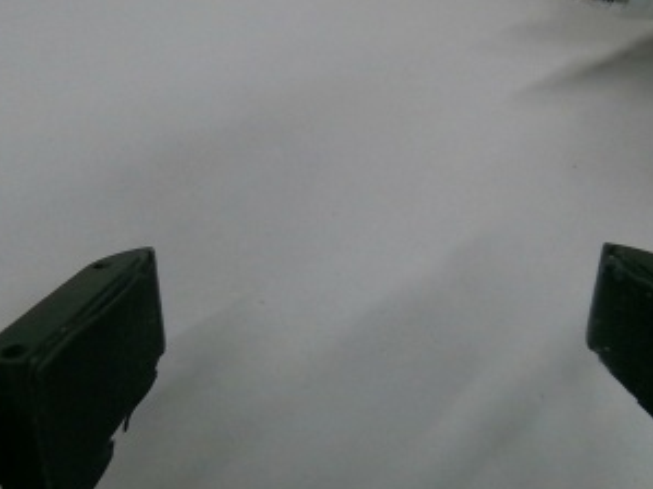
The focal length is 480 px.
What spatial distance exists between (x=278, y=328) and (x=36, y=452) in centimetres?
6.8

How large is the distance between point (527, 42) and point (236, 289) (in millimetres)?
145

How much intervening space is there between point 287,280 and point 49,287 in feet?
0.201

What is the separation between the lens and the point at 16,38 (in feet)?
0.537

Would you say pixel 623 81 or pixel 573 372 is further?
pixel 623 81

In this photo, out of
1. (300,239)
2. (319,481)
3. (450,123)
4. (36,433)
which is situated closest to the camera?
(36,433)

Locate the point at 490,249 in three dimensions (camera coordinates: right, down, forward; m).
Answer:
(0.047, 0.002, 0.135)

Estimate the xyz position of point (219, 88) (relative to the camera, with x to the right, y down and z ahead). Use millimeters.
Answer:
(-36, -52, 158)

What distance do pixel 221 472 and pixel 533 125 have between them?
0.141 m

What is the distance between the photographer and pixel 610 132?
0.524ft

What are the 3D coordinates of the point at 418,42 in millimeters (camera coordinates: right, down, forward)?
(34, -75, 175)

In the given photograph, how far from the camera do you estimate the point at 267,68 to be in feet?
0.538

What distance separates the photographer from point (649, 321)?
73 millimetres

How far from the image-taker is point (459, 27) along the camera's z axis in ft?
0.594

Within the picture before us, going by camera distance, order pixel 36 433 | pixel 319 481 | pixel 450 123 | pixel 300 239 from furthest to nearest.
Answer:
pixel 450 123
pixel 300 239
pixel 319 481
pixel 36 433

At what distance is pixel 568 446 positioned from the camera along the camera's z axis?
4.37 inches

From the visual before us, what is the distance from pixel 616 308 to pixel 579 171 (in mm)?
87

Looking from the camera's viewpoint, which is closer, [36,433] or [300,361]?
[36,433]

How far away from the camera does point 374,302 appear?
0.411 feet

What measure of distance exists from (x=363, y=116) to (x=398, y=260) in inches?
2.10

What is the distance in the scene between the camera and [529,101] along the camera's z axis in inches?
6.46

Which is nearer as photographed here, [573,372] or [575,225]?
[573,372]

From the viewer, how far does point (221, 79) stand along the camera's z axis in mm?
160
